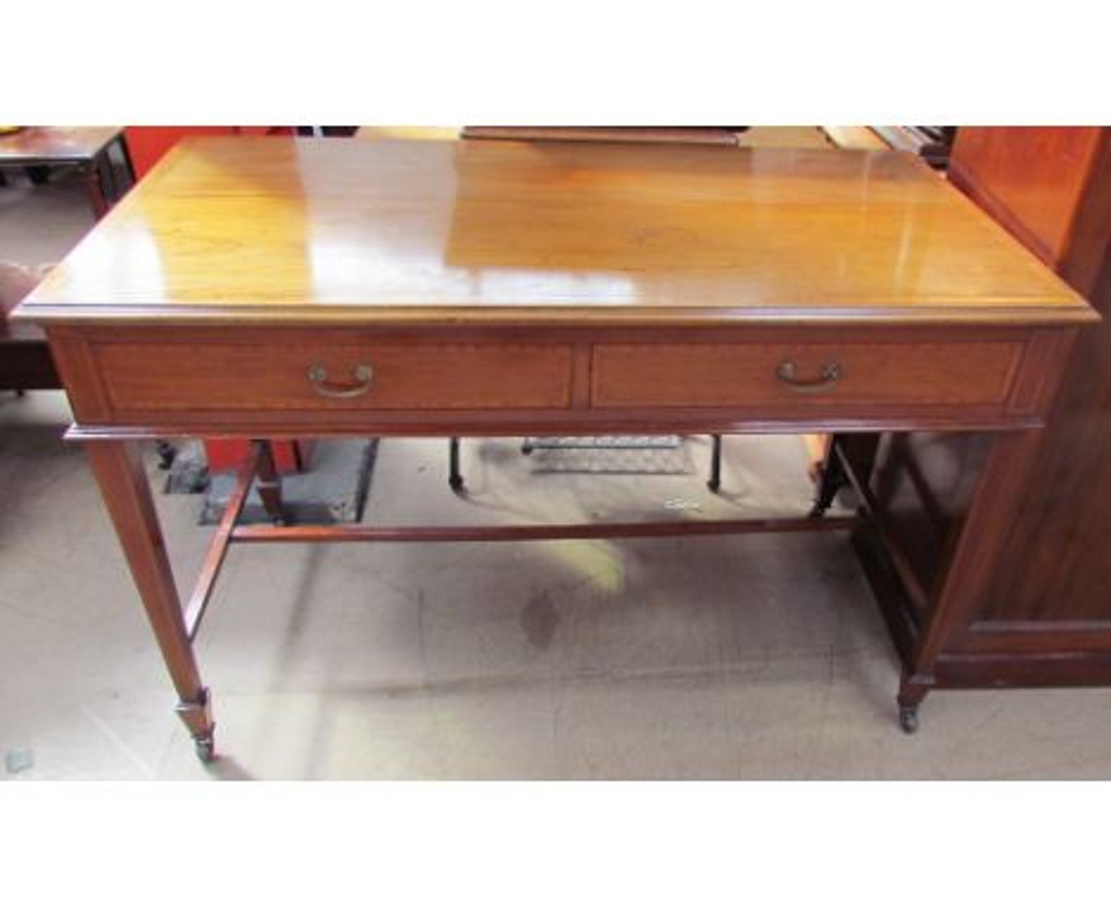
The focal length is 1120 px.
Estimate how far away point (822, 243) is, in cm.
141.5
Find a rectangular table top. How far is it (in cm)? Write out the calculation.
Position in the image: (542, 243)
Edge pixels: (86, 243), (1093, 319)
Size in pixels = √((1093 - 86)² + (319 - 243)²) = 1010 px
Real size ≈ 125.3 cm
Depth = focal length × real size / size in pixels = 1120 × 125.3 / 1010 = 138.9 cm
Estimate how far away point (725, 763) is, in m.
1.696
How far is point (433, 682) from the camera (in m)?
1.814
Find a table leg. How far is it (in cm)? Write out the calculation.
Position in the image: (153, 578)
Edge pixels: (110, 442), (210, 758)
Size in pixels = √((210 - 110)² + (758 - 442)²) = 331 px
Real size ≈ 42.8 cm
Depth = focal length × real size / size in pixels = 1120 × 42.8 / 331 = 144.8 cm
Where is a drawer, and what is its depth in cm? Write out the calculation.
Position in the image: (328, 376)
Edge pixels: (100, 376), (570, 376)
Size in pixels = 570 - 100 = 470 px
Real size ≈ 54.6 cm
Depth = focal length × real size / size in pixels = 1120 × 54.6 / 470 = 130.1 cm
